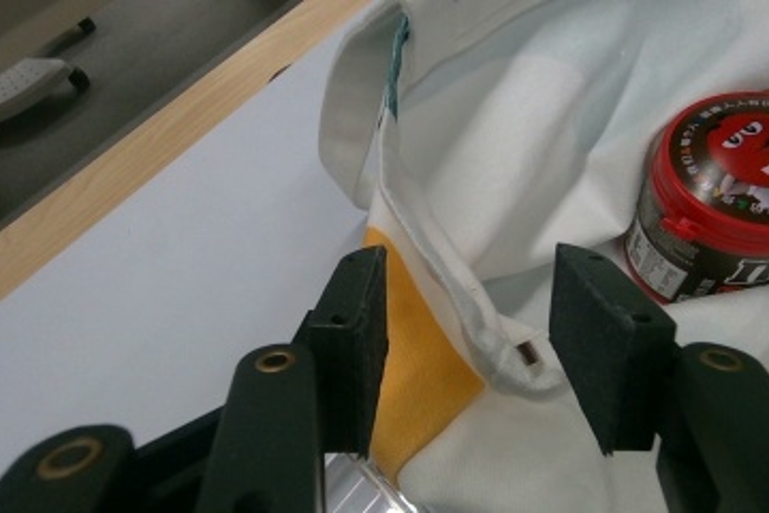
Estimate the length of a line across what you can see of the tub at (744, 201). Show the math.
Real size ≈ 7.3 cm
Edge pixels: (725, 94), (762, 282)
Apparent size = √((762 − 725)² + (282 − 94)²) = 192 px
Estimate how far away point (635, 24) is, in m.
0.198
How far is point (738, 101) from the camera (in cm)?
17.3
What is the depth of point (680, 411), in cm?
6.8
